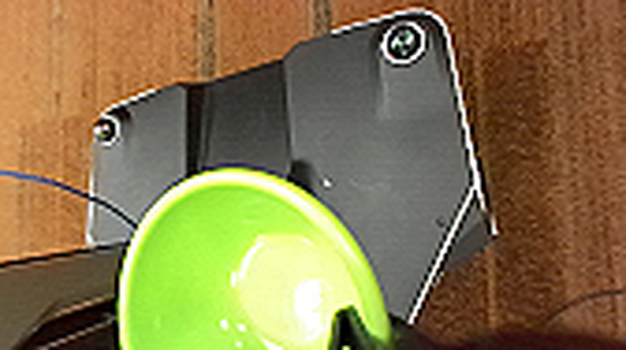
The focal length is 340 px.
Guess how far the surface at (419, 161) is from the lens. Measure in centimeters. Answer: 40.4cm
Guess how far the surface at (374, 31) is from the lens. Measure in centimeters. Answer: 44.1cm
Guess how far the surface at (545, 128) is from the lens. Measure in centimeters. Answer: 60.3cm
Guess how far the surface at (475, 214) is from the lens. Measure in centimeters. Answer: 37.5cm
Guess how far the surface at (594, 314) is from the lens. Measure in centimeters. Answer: 56.9cm
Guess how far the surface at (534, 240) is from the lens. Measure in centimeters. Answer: 60.2cm
